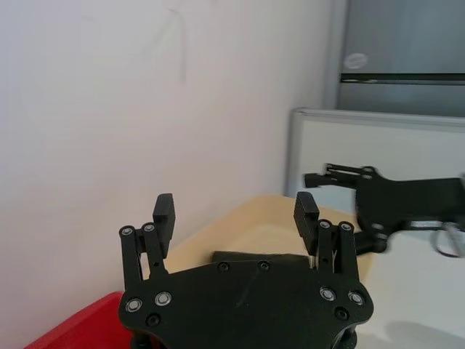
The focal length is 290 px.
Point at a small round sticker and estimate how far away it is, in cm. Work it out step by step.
Pixel: (354, 61)
Endpoints: (344, 61), (367, 61)
Apparent size = 367 - 344 = 23 px
Actual size ≈ 8.1 cm
Depth = focal length · actual size / apparent size = 290 · 8.1 / 23 = 102.1 cm
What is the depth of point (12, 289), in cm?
31.4
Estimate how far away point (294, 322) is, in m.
0.096
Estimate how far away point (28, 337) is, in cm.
33.7
